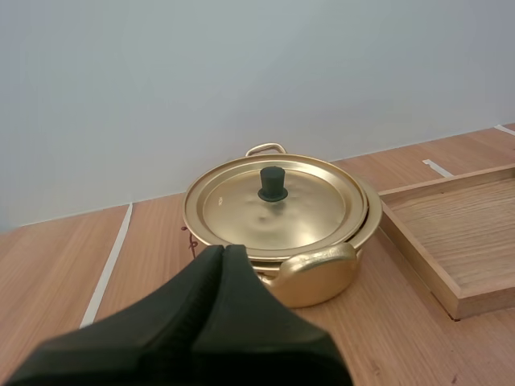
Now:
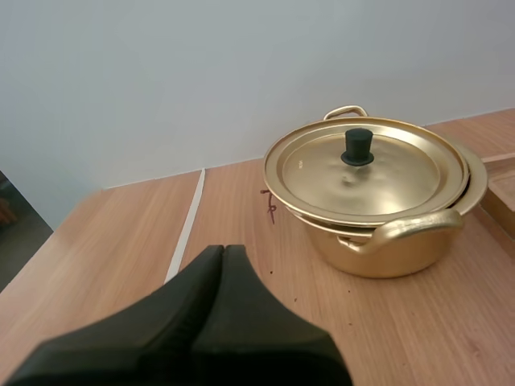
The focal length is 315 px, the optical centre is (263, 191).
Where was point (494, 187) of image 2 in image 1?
[393, 217]
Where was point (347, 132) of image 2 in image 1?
[262, 170]
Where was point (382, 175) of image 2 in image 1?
[295, 210]
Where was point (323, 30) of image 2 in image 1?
[245, 73]
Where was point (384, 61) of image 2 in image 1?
[302, 102]
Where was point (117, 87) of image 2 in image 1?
[32, 119]
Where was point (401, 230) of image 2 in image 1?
[303, 264]
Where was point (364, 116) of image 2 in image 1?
[283, 153]
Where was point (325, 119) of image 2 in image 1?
[247, 155]
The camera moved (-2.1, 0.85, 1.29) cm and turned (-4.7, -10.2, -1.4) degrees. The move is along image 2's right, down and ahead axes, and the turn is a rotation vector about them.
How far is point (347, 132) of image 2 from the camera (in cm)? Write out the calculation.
Same point in image 1: (262, 170)
Lens distortion: small
Without the rotation = (262, 170) rotated by (4.7, 10.2, 1.4) degrees = (320, 144)
Shift in x = 320 - 347 = -27 px
Pixels from centre = 320 - 263 = 57 px
Depth = (focal length * move right - pixels from centre * move ahead) / shift = (315 * (-2.1) - 57 * 1.29) / (-27) = (-661.5 - 73.53) / (-27) = -735.03 / (-27) = 27.2 cm
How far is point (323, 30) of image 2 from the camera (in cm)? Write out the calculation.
Same point in image 1: (245, 73)
Lens distortion: small
Without the rotation = (245, 73) rotated by (4.7, 10.2, 1.4) degrees = (305, 42)
Shift in x = 305 - 323 = -18 px
Pixels from centre = 305 - 263 = 42 px
Depth = (focal length * move right - pixels from centre * move ahead) / shift = (315 * (-2.1) - 42 * 1.29) / (-18) = (-661.5 - 54.18) / (-18) = -715.68 / (-18) = 39.8 cm
